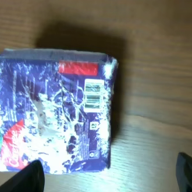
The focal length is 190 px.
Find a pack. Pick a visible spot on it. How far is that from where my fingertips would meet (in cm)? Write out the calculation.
Where the fingertips would meet: pixel (103, 171), depth ≈ 9.5 cm
Pack: pixel (54, 112), depth ≈ 18.7 cm
Forward = object depth − fingertip depth = 18.7 − 9.5 = 9.2 cm
Right of the fingertips ≈ -4.8 cm
Down from the fingertips ≈ -2.5 cm
Distance = √(forward² + right² + down²) = √(9.2² + (-4.8)² + (-2.5)²) = 10.7 cm
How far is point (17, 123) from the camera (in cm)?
18.6
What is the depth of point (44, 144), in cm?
19.3
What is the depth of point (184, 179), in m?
0.083
